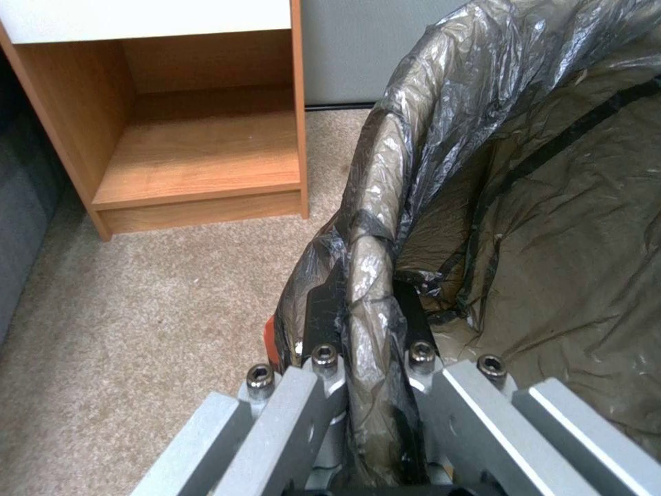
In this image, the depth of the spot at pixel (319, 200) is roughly 63 centimetres.
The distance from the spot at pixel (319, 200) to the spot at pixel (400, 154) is 51 centimetres.
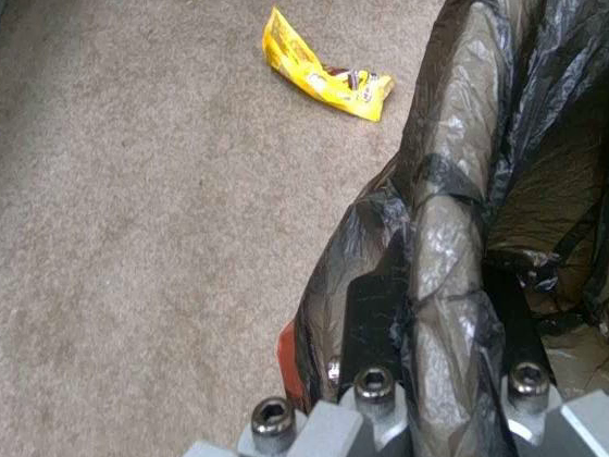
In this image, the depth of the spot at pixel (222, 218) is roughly 59 centimetres.
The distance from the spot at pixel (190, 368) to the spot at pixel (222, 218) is 14 centimetres.
